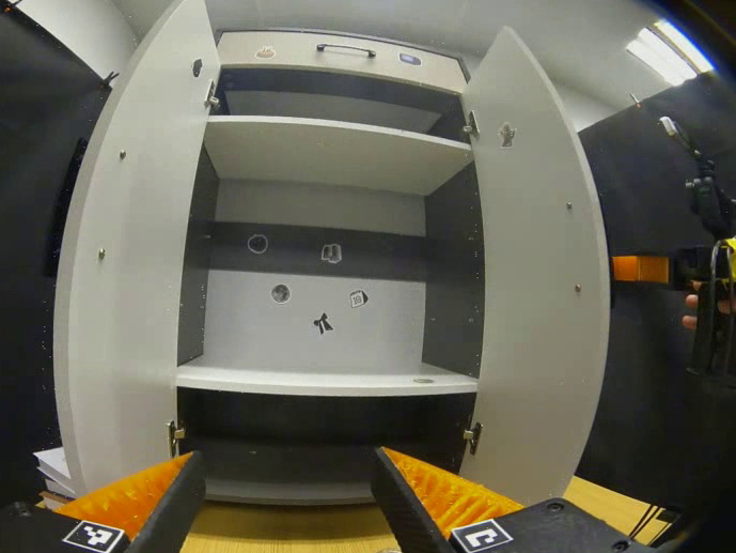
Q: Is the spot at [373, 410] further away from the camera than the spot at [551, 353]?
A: yes
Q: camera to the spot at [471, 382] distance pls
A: Somewhere near 19.2 inches.
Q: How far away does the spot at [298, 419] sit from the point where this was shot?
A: Estimated at 25.0 inches.
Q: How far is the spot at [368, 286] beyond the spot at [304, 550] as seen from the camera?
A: It's 14.1 inches farther away.
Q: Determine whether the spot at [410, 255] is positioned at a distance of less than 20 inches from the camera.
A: no
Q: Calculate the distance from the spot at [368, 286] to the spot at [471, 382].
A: The distance is about 13.1 inches.
